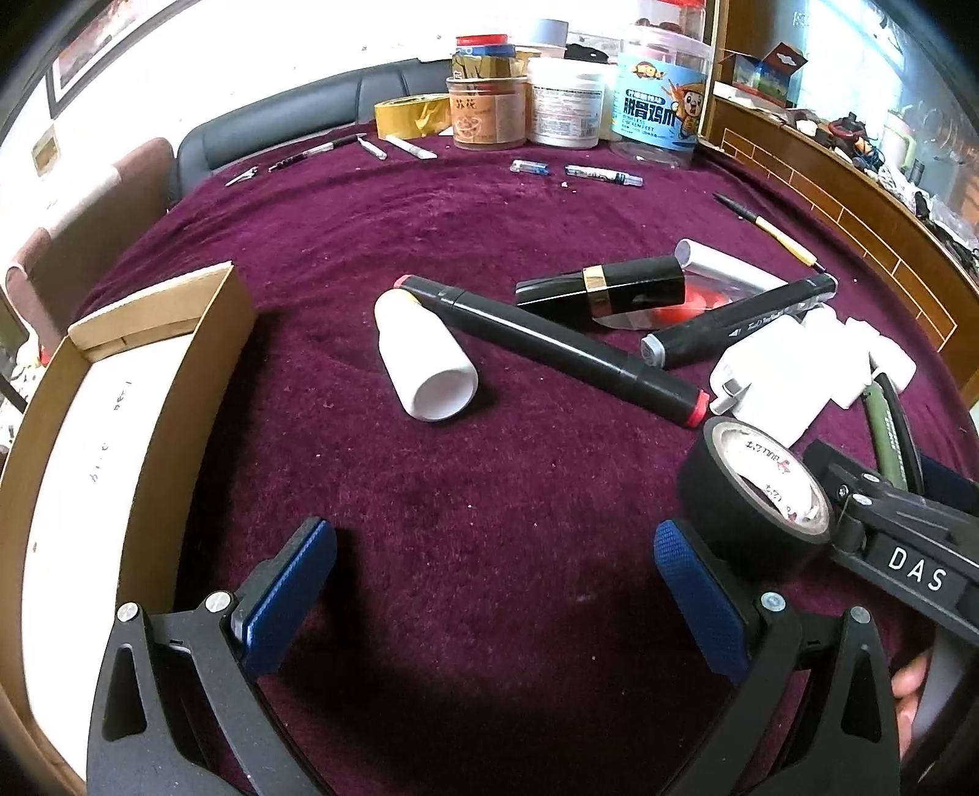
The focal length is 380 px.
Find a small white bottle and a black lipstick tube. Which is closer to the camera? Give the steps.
Small white bottle: at (429, 362), depth ≈ 11.6 cm
Black lipstick tube: at (603, 288), depth ≈ 13.9 cm
Comparison: 11.6 < 13.9
Closer: small white bottle
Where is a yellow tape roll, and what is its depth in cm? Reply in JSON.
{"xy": [410, 117], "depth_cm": 33.8}
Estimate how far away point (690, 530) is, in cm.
9.2
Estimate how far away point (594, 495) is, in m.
0.116
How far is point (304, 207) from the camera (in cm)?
25.1
